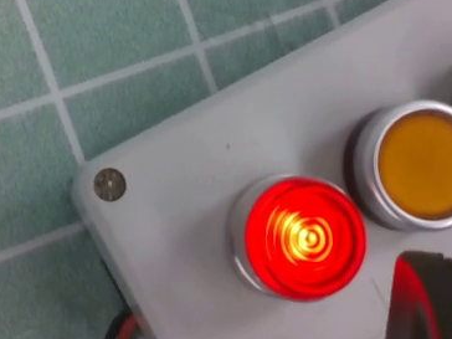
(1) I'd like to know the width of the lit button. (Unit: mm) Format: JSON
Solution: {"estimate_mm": 26}
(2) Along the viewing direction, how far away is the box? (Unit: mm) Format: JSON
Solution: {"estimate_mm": 164}
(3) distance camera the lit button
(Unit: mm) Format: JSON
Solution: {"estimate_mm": 150}
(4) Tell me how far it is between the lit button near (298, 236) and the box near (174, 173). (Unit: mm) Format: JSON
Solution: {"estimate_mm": 31}
